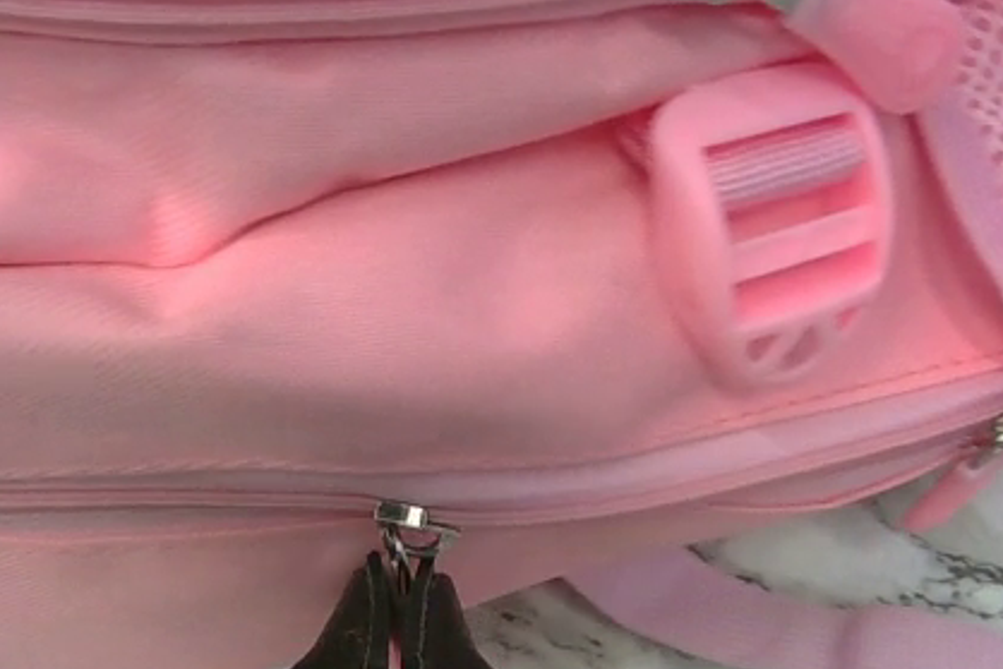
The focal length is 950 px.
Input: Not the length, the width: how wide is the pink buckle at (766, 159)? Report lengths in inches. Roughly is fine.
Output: 1 inch
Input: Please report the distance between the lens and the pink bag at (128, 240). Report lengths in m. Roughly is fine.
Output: 0.11 metres
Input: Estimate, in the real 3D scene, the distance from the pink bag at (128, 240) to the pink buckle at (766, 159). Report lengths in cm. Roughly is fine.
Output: 8 centimetres
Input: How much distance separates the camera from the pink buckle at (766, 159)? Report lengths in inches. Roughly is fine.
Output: 5 inches
